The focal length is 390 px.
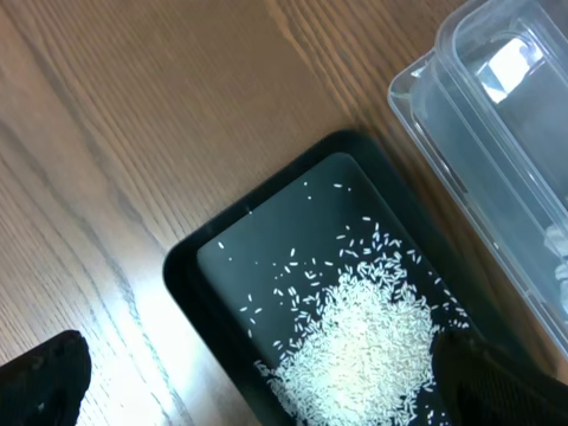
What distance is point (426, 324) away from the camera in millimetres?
323

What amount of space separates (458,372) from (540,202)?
9.78 inches

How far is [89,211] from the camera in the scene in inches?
12.76

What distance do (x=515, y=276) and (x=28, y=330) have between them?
0.42 m

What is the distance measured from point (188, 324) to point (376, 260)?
0.17m

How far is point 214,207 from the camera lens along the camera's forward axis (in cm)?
32.5

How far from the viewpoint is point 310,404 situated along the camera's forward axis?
1.050 feet

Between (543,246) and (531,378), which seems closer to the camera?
(531,378)

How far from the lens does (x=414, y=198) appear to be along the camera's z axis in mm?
324

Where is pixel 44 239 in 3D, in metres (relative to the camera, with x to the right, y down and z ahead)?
(-0.212, 0.024, 0.323)

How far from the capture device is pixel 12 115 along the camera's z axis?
1.066 ft

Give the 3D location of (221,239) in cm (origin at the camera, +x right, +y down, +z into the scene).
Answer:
(-5.3, 2.2, 32.2)

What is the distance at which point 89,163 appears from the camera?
32.5cm

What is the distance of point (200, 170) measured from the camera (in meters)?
0.33

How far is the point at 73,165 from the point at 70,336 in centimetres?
28.5

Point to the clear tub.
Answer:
[516, 141]
